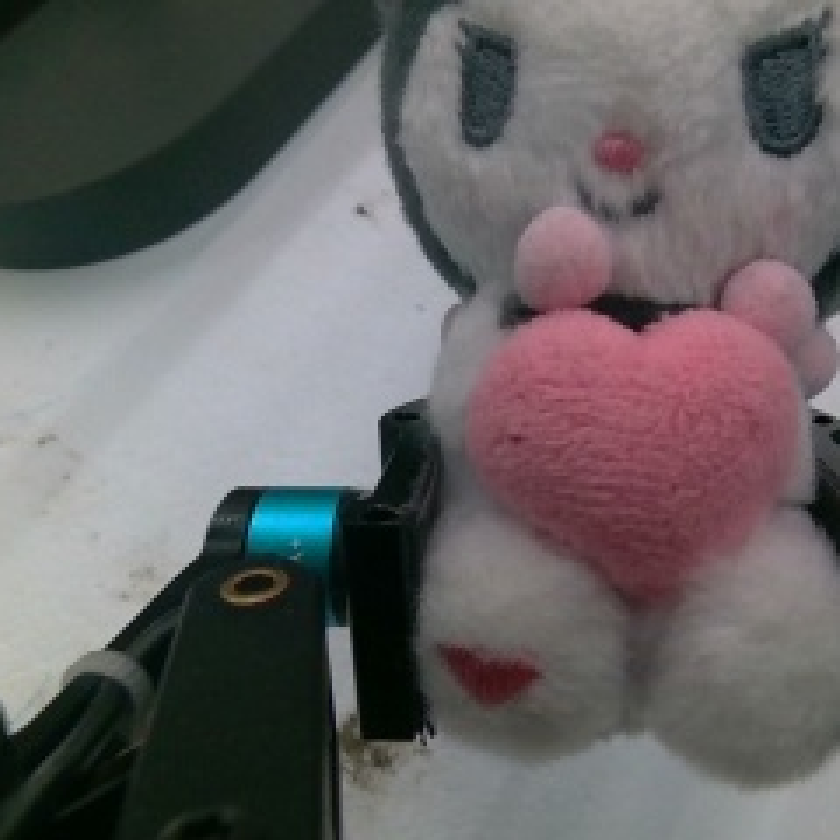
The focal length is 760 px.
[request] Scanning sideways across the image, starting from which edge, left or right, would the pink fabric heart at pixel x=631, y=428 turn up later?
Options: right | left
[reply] left
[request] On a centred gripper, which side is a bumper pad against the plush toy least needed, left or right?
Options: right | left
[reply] left
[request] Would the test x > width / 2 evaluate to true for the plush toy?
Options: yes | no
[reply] yes
